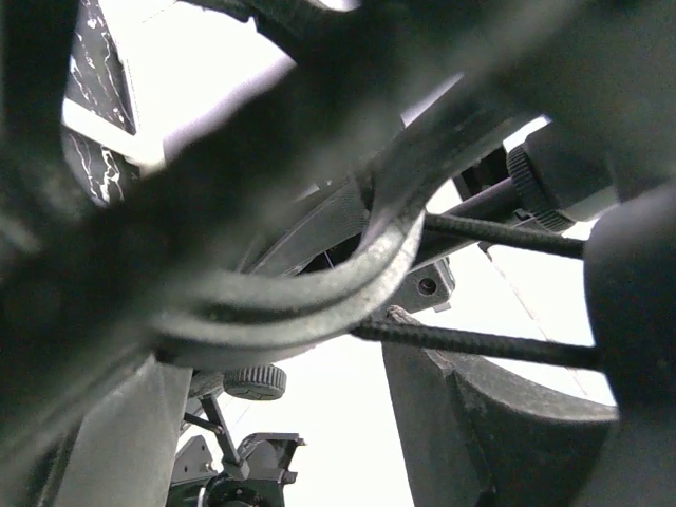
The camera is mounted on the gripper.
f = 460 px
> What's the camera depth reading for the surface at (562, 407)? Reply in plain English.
2.8 inches or so.
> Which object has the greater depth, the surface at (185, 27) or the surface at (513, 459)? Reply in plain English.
The surface at (185, 27) sits farther back.
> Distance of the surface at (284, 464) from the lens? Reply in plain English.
Roughly 15.1 inches.
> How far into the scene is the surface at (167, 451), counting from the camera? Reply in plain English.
About 4.3 inches.
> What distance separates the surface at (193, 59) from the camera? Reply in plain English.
Close to 24.5 inches.
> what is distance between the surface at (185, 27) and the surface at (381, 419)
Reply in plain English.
Estimated: 24.4 inches.
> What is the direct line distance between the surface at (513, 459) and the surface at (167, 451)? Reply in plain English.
It's about 3.3 inches.
